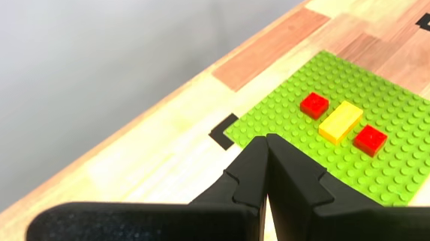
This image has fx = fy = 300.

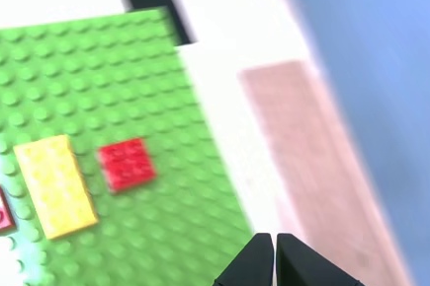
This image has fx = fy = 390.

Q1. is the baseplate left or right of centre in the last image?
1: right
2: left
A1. 2: left

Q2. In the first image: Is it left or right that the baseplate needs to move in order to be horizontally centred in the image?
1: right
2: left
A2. 2: left

